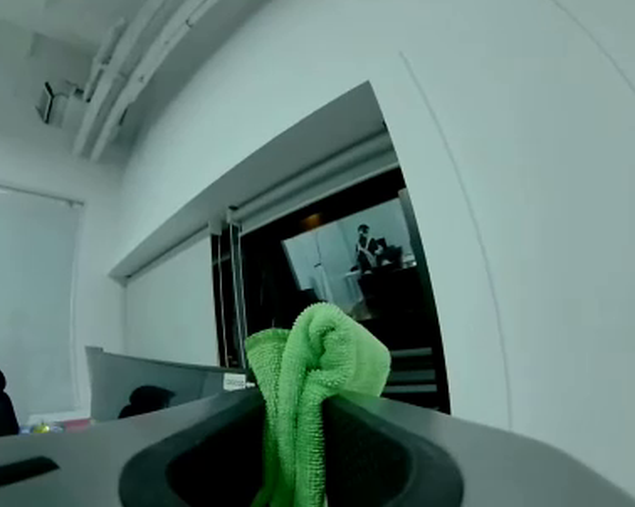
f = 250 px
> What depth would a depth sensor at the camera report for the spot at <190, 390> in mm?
Around 167 millimeters.
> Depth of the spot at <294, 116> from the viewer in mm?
Around 690 millimeters.
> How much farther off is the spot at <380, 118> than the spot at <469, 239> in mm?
Around 285 millimeters.
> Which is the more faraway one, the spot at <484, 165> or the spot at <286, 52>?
The spot at <286, 52>.
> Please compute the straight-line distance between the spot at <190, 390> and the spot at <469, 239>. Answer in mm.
Around 449 millimeters.
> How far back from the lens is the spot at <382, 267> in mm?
Around 786 millimeters.
